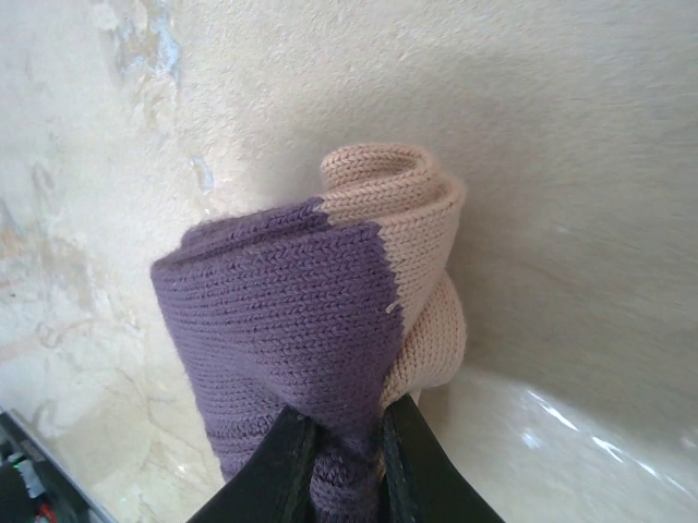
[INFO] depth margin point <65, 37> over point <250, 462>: 12.5 centimetres.
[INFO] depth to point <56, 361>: 31.0 centimetres.
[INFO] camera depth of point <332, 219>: 7.1 centimetres.
